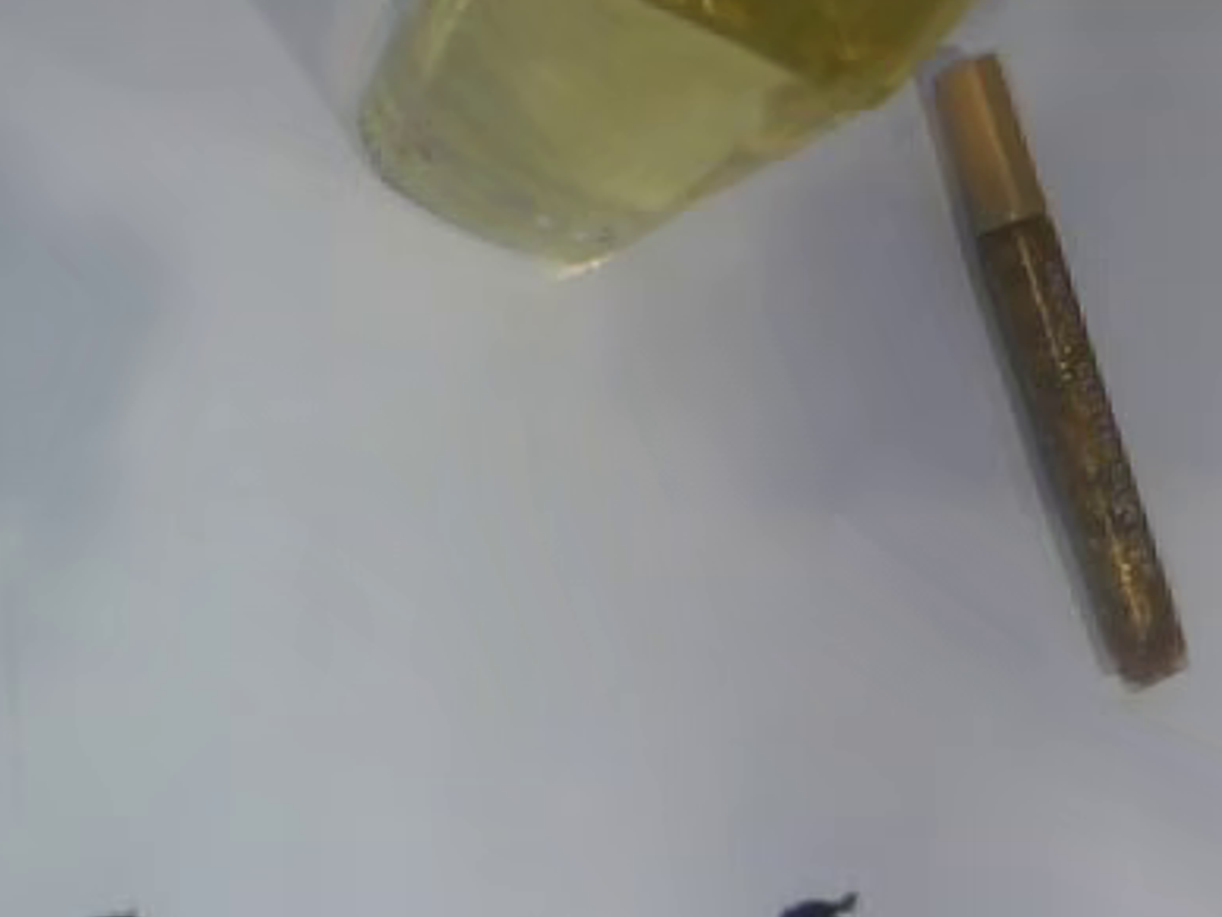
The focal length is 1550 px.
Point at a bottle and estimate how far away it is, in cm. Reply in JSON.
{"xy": [590, 67], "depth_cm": 19.0}
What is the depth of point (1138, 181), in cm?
31.8
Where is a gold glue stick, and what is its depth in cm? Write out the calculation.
Location: (1031, 285)
Endpoints: (958, 63), (1155, 682)
Size in pixels = √((1155 - 958)² + (682 - 63)²) = 650 px
Physical size ≈ 12.9 cm
Depth = focal length · physical size / size in pixels = 1550 · 12.9 / 650 = 30.8 cm
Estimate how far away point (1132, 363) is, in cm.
32.0
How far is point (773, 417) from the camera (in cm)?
30.6
